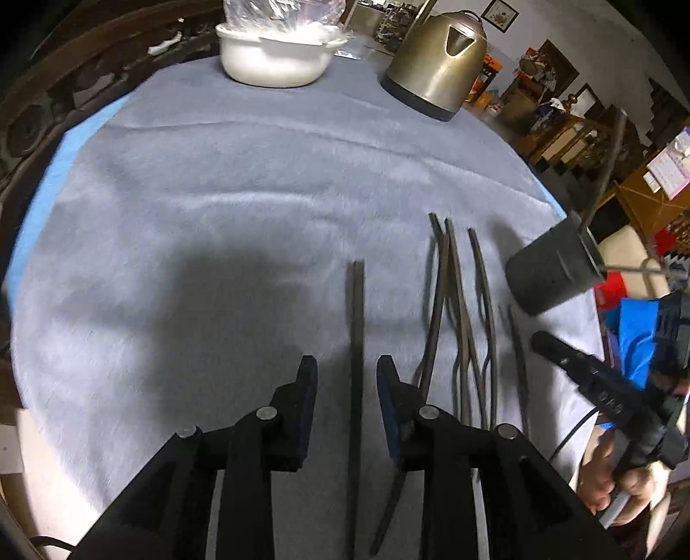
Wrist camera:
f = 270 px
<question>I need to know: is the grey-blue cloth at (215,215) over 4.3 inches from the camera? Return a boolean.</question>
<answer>True</answer>
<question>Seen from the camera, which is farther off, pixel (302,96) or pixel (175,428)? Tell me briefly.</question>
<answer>Pixel (302,96) is the farther one.</answer>
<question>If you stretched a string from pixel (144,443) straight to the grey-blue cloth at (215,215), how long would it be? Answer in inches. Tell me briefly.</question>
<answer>The distance is about 6.1 inches.</answer>
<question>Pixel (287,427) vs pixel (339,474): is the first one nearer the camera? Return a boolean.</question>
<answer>True</answer>
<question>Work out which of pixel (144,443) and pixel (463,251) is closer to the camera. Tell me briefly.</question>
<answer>Pixel (144,443), I think.</answer>
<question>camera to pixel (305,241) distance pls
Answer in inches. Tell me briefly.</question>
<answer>Looks like 7.1 inches.</answer>
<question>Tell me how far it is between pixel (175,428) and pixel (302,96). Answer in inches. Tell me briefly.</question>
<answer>That's roughly 14.5 inches.</answer>
